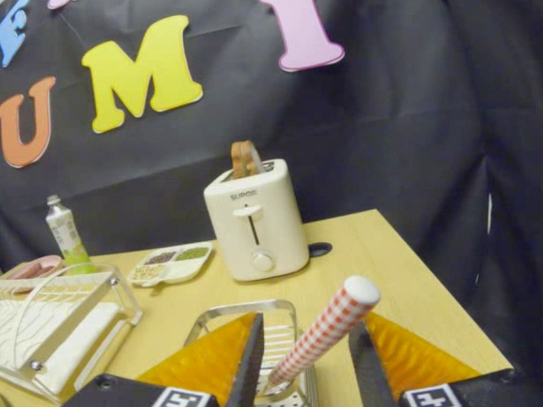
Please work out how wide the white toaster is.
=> Probably around 115 millimetres.
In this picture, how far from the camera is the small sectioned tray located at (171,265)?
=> Somewhere near 487 millimetres.
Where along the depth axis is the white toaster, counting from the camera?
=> Around 374 millimetres.
